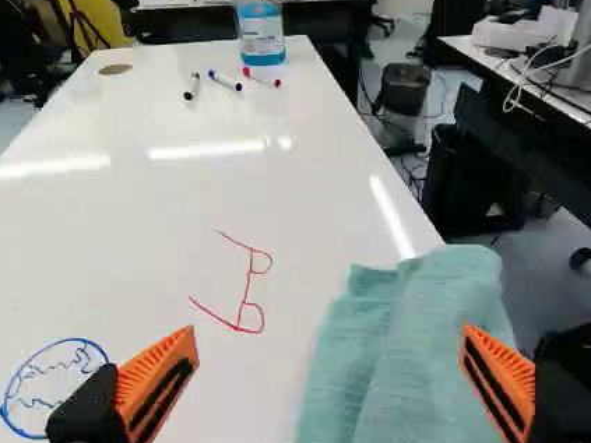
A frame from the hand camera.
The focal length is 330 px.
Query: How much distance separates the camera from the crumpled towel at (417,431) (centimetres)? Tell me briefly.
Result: 17.1 cm, roughly.
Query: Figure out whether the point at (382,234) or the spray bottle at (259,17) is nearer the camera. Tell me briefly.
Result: The point at (382,234), I think.
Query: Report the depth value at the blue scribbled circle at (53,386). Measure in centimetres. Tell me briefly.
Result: Somewhere near 26.9 cm.
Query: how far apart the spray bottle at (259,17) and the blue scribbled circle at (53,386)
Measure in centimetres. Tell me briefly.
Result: Straight line: 80.6 cm.
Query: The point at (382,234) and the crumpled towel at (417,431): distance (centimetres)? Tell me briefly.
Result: Estimated: 24.0 cm.
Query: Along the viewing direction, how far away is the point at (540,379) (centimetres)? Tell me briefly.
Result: Roughly 10.9 cm from the viewpoint.
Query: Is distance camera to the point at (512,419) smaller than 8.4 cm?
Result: No
